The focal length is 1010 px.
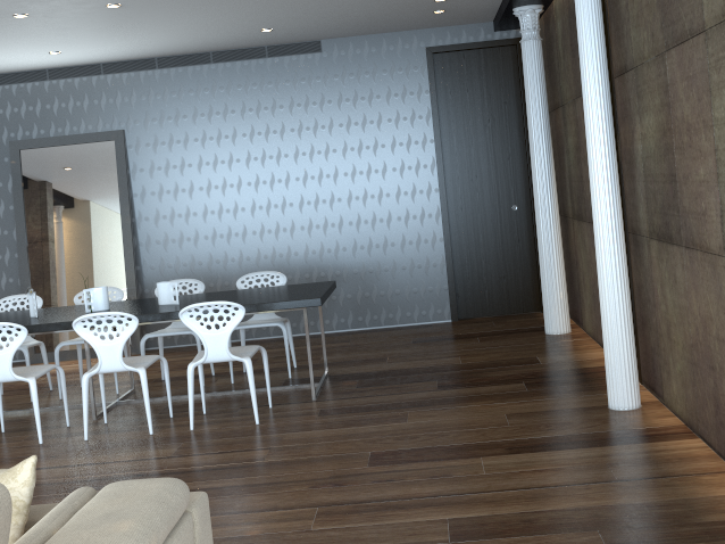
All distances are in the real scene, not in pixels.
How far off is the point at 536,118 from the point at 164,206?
158 inches

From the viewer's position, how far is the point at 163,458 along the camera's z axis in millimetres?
6014

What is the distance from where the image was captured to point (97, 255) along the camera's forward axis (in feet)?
34.1

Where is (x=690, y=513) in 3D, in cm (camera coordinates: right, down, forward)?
(135, 99, 418)

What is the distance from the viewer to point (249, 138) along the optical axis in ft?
33.9

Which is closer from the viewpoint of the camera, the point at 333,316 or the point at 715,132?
the point at 715,132

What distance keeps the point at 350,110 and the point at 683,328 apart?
5571mm

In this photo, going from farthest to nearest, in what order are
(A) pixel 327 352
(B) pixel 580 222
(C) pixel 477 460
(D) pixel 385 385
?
(A) pixel 327 352 > (B) pixel 580 222 > (D) pixel 385 385 > (C) pixel 477 460

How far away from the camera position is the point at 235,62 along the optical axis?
10.3 meters

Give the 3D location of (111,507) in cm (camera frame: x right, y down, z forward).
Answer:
(-66, 62, 271)

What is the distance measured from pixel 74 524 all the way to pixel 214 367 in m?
6.50

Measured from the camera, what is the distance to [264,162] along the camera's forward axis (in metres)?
10.3

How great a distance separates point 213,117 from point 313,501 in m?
6.20

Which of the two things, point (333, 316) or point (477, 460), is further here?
point (333, 316)

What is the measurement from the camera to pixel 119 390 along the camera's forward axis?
836cm

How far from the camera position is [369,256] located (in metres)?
10.4

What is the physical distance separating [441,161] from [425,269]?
3.66 ft

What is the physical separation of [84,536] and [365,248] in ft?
26.1

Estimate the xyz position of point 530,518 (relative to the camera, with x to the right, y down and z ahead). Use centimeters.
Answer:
(71, 104, 434)

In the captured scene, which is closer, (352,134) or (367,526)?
(367,526)

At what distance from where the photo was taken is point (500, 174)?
1029cm

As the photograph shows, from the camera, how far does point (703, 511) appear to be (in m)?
4.20

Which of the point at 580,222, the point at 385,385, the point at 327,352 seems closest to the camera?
the point at 385,385
